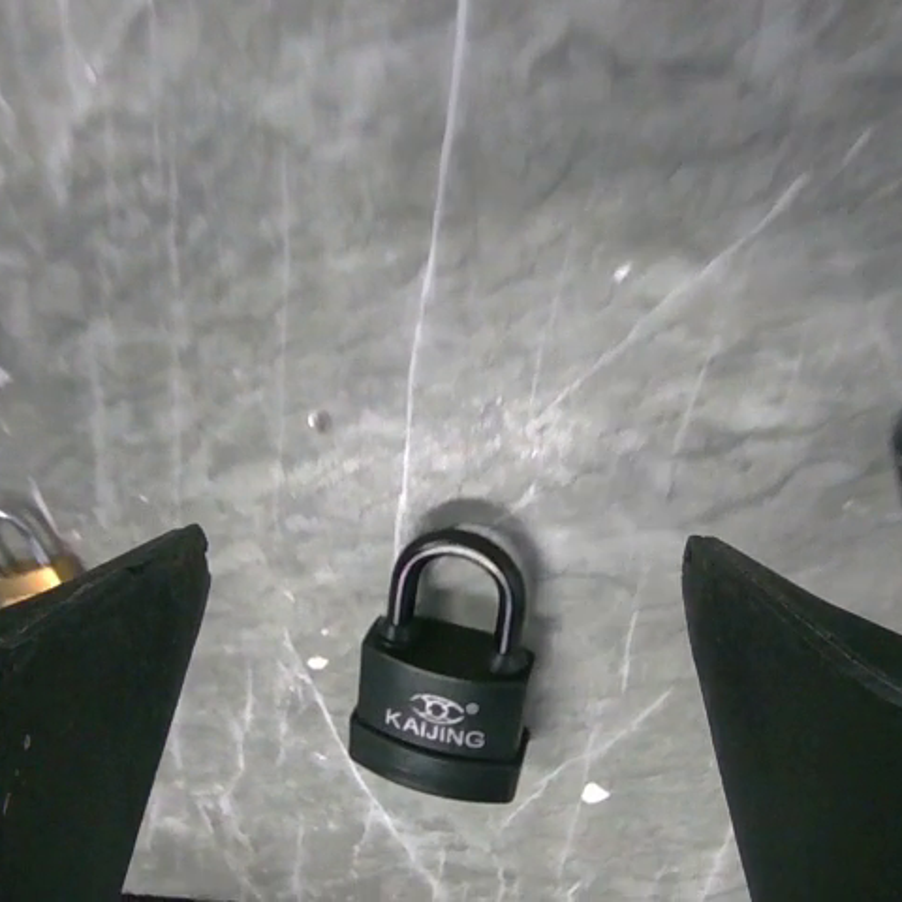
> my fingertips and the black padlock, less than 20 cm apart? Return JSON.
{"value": true}
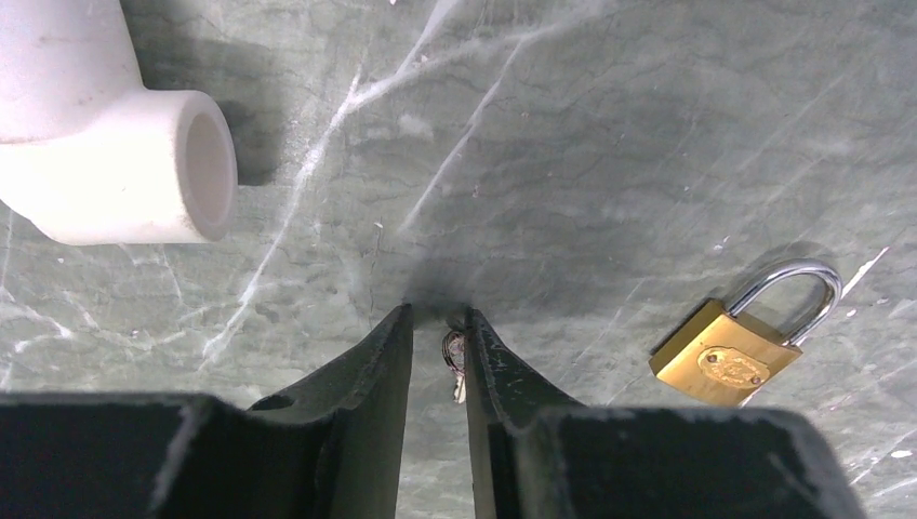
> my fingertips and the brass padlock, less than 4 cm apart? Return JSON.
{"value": false}
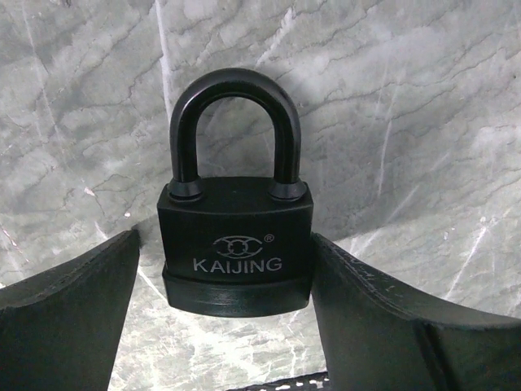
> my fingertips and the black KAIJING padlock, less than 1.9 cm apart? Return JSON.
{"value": false}
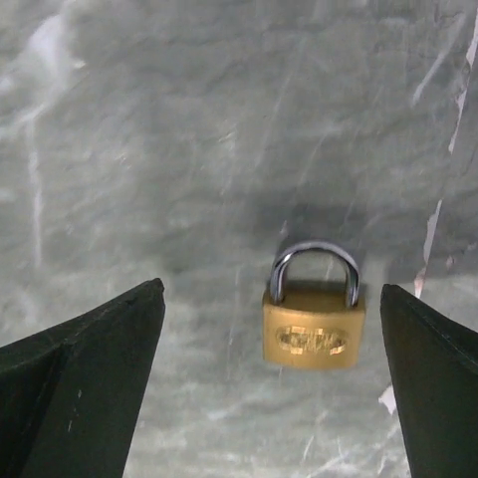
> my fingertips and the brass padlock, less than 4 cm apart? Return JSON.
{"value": true}
